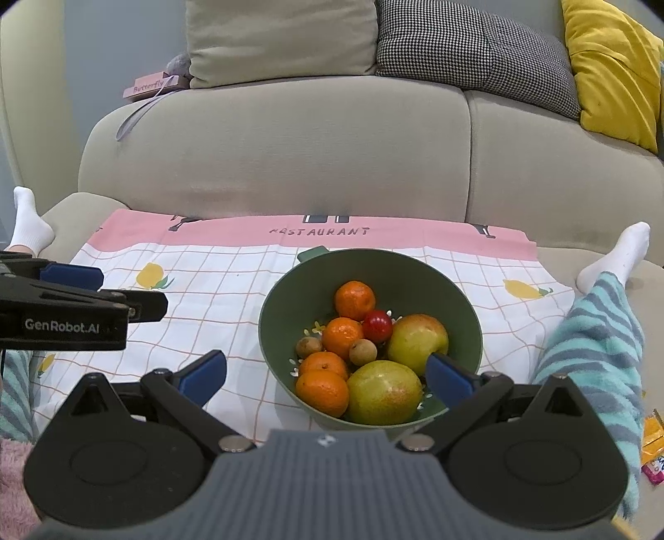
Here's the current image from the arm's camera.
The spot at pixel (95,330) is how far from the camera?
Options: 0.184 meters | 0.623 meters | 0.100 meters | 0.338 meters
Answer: 0.100 meters
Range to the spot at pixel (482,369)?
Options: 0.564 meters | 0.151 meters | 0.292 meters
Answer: 0.292 meters
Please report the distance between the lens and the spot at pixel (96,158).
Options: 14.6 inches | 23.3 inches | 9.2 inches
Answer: 23.3 inches
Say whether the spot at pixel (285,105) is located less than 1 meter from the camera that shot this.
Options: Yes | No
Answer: Yes
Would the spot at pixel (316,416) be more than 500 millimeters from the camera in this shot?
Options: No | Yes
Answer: No
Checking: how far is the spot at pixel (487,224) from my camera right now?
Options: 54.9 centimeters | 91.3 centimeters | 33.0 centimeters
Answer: 54.9 centimeters
